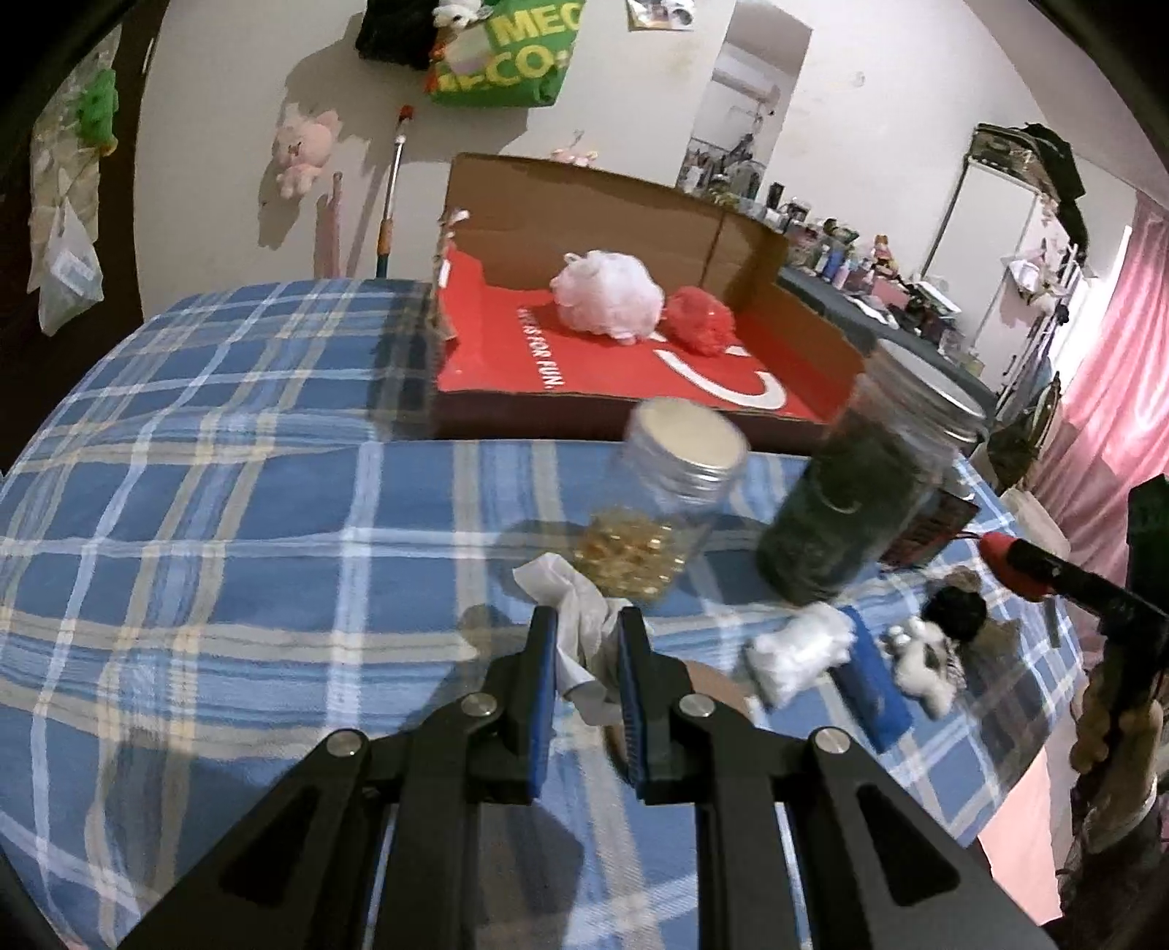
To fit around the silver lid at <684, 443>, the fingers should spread 1.5 inches.
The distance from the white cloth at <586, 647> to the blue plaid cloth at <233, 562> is 5.7 inches.
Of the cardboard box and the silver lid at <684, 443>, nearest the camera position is the silver lid.
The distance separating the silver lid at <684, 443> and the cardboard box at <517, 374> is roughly 7.1 inches.
